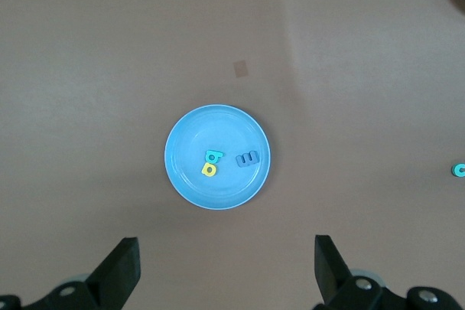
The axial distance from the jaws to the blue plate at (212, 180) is 40.4 centimeters.
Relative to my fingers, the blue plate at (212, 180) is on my left.
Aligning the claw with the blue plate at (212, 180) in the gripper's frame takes 5.6 centimeters to the left and 7.1 centimeters down.
